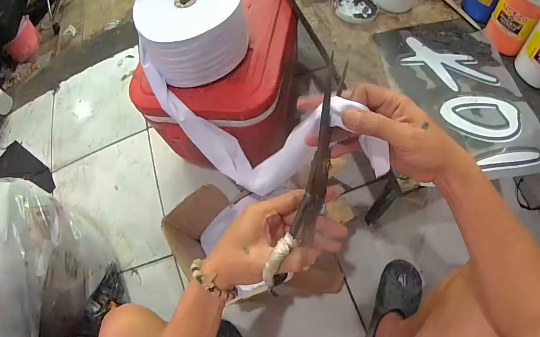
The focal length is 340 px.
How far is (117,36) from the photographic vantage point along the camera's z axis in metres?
1.201

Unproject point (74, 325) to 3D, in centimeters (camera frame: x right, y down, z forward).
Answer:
(-53.0, 39.4, 71.0)

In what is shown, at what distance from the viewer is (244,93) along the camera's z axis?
63.7cm

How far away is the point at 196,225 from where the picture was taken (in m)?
0.632

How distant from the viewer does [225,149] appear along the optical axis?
679 millimetres

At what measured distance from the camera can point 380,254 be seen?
0.810m

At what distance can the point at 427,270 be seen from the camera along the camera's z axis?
790mm

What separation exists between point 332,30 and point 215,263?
474 millimetres

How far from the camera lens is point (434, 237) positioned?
2.539 feet

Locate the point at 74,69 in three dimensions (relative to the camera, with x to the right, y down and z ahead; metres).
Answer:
(-0.792, -0.394, 1.150)

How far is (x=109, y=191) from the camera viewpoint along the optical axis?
0.938 metres

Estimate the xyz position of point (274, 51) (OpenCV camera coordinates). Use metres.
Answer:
(0.004, -0.240, 0.666)

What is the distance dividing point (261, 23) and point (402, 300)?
707 mm

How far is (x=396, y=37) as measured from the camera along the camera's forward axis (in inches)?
23.24
